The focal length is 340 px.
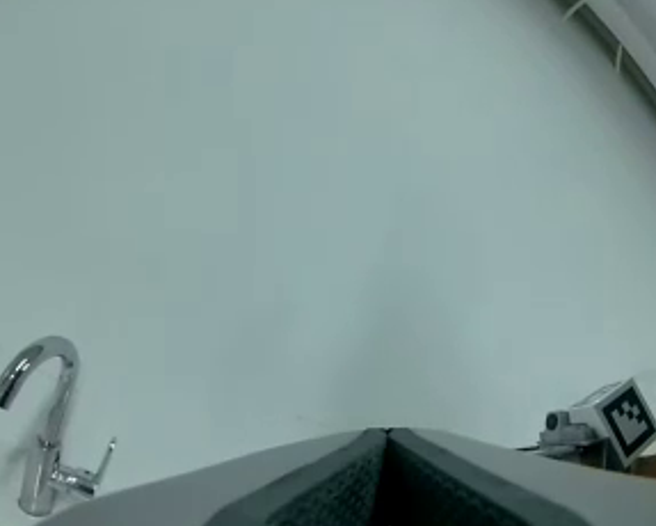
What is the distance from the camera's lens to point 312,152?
0.618 metres

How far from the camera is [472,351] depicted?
0.650 metres

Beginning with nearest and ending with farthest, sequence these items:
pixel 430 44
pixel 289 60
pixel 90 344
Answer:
1. pixel 90 344
2. pixel 289 60
3. pixel 430 44

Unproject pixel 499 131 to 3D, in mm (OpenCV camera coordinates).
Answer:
(429, -341, 774)

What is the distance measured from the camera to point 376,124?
668 mm

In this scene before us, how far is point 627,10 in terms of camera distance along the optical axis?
964mm

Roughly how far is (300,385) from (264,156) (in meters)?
0.392

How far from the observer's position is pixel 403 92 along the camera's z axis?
0.703 m

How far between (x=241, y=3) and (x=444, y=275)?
0.710 meters

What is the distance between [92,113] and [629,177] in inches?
62.59

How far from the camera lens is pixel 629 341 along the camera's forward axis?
2.682 ft

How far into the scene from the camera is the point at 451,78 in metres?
0.754

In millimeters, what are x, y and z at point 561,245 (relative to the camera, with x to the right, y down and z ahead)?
(612, -46, 779)

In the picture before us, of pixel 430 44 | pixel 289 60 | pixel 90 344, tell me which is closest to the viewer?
pixel 90 344

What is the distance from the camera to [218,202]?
558mm

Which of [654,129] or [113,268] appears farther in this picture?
[654,129]

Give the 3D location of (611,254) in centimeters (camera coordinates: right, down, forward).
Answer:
(87.2, -2.5, 84.8)

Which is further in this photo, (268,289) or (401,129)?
(401,129)

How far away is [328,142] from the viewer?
0.631 m

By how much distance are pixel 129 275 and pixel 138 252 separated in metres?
0.037

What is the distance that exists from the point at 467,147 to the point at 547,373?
1.908 feet

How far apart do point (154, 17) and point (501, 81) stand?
33.95 inches

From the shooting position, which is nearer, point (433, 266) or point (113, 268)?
point (113, 268)
